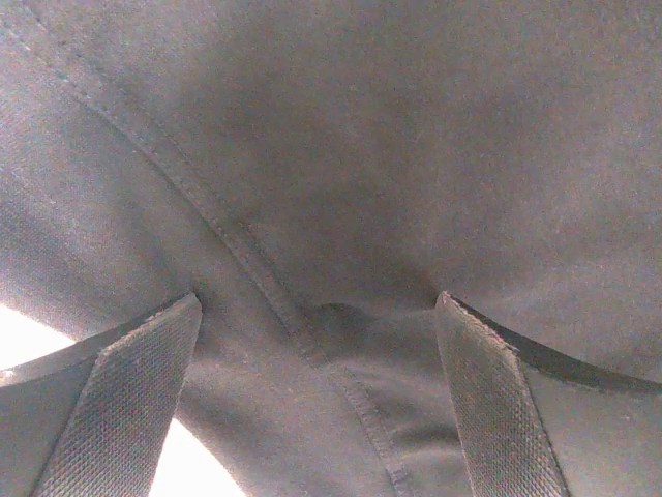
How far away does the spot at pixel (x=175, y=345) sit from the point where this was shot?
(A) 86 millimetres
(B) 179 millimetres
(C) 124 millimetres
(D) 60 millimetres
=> (C)
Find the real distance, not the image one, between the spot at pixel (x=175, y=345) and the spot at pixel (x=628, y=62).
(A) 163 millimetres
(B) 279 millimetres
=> (A)
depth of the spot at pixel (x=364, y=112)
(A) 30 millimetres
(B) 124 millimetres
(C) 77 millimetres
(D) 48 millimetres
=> (B)
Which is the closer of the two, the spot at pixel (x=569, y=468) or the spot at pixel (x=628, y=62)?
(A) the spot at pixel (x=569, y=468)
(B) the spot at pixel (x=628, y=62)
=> (A)
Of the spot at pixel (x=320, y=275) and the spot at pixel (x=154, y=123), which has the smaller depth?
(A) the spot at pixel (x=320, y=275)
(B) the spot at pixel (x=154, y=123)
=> (B)
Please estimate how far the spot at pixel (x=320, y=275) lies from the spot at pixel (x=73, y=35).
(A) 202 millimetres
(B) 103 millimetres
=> (B)
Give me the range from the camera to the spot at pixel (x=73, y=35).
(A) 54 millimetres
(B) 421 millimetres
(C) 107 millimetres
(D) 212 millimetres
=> (C)
